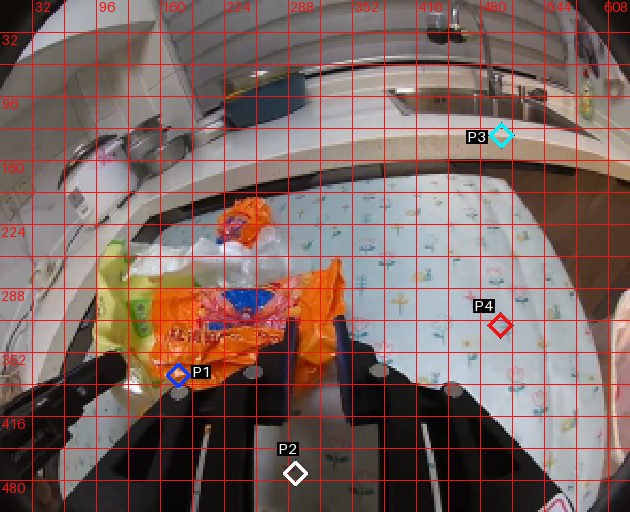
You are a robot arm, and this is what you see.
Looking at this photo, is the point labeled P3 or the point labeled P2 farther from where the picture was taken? the point labeled P3
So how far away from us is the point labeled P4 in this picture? approximately 14.9 cm
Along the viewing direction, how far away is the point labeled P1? approximately 11.9 cm
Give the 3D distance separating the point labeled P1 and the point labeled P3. approximately 45.4 cm
